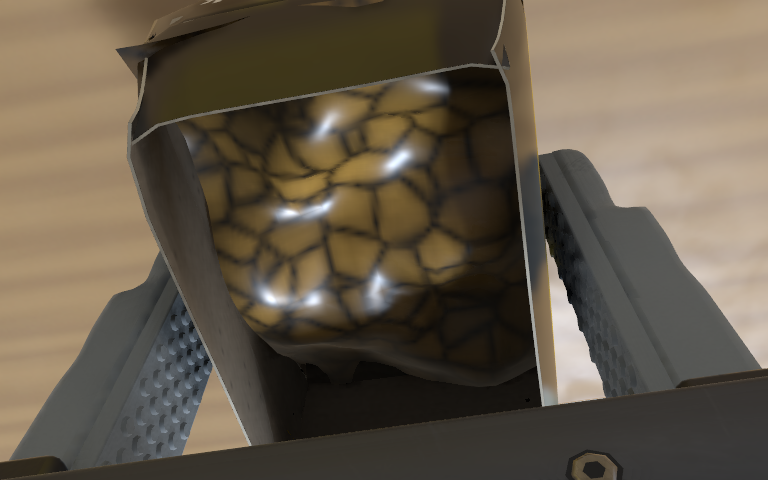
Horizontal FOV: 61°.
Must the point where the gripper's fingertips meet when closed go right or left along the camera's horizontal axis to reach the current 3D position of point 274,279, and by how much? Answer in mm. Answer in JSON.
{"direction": "left", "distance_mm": 23}

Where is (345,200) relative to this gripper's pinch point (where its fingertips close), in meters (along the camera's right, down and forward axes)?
(-0.008, -0.004, -0.008)

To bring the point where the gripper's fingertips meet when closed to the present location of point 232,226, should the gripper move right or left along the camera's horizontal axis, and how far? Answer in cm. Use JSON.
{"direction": "left", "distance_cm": 3.1}

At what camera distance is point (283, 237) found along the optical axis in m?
0.14

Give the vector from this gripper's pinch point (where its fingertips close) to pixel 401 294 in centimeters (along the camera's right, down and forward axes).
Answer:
(0.5, 1.7, 0.2)

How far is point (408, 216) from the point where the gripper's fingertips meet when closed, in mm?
13

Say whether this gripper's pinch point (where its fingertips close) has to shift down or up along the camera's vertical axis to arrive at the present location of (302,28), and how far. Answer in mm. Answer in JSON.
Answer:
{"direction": "up", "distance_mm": 29}

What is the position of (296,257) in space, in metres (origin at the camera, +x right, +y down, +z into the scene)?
(-0.019, 0.004, 0.145)

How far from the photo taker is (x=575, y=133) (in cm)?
19.9

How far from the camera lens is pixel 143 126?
0.315ft

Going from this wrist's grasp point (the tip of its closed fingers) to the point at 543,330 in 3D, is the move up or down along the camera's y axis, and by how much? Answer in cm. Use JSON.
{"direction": "down", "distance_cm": 2.1}

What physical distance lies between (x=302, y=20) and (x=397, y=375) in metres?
0.11

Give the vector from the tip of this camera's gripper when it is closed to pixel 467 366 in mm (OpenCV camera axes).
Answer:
(22, 37, 15)

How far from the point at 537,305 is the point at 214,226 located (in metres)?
0.07

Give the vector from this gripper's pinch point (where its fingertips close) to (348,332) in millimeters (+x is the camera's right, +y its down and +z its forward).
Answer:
(-8, 27, 6)

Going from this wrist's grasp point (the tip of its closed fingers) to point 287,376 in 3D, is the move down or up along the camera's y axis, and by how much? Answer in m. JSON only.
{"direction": "down", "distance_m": 0.041}

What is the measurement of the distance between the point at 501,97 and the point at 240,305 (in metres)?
0.07

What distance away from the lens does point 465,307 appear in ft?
0.53

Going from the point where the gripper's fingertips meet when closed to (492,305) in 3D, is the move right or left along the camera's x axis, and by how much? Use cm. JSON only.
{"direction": "right", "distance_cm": 2.7}

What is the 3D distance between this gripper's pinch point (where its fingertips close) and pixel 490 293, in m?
0.03
